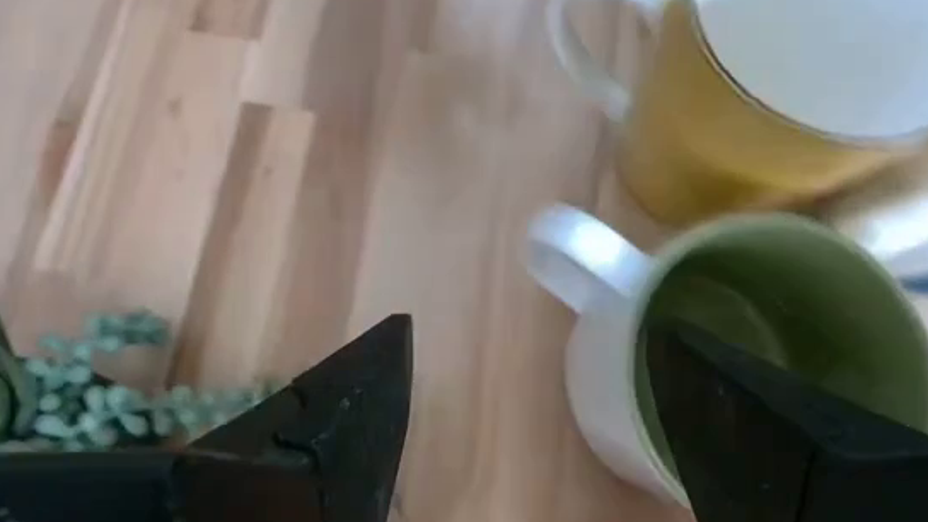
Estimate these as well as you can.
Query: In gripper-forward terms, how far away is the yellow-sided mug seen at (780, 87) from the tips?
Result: 59 mm
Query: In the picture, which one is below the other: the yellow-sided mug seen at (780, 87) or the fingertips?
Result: the fingertips
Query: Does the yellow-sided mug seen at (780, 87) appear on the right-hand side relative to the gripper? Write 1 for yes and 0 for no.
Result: 1
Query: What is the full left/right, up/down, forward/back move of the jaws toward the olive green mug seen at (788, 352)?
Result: 115 mm right, 66 mm down, 101 mm forward
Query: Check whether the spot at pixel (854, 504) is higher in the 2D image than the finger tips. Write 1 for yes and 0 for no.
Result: 0
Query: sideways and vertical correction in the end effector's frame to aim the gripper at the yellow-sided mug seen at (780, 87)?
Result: 70 mm right, 42 mm up
